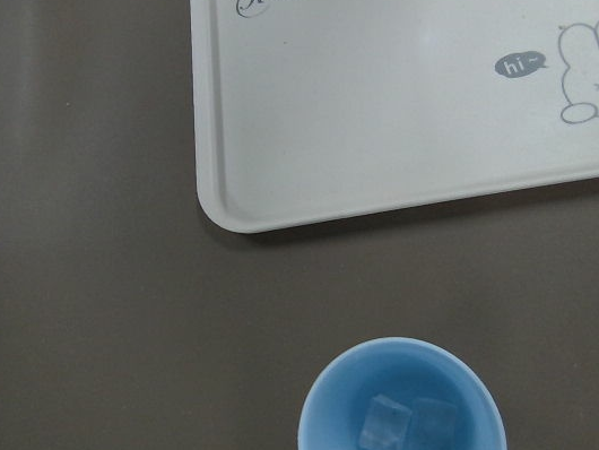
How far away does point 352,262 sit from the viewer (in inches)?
11.91

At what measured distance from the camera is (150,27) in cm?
38.5

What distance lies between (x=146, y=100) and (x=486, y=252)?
0.817 ft

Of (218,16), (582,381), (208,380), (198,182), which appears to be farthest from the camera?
(218,16)

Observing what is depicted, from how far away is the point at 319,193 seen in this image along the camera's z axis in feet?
1.04

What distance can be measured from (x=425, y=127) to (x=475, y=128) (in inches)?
1.12

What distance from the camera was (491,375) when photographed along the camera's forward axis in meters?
0.27

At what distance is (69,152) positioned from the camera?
0.37 m

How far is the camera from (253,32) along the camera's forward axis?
0.36 metres

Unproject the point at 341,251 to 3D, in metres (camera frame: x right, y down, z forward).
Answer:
(0.025, 0.016, 0.306)

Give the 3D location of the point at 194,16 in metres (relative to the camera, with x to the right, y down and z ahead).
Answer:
(-0.074, -0.147, 0.368)

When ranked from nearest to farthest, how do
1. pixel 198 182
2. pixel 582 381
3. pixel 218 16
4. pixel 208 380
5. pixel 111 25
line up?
pixel 582 381 < pixel 208 380 < pixel 198 182 < pixel 218 16 < pixel 111 25

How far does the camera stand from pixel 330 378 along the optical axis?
22.1 centimetres

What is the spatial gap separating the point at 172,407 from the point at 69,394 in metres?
0.07

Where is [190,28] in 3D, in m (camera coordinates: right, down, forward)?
(-0.078, -0.141, 0.376)

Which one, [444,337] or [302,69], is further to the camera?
[302,69]

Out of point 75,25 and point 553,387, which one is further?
point 75,25

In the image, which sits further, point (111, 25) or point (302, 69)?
point (111, 25)

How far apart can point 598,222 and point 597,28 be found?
0.12 metres

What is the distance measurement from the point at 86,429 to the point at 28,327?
7.9cm

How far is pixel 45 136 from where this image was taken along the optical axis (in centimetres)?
38.3

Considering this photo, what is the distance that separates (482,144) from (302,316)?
14.4 centimetres

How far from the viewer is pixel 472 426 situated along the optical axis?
0.24 metres
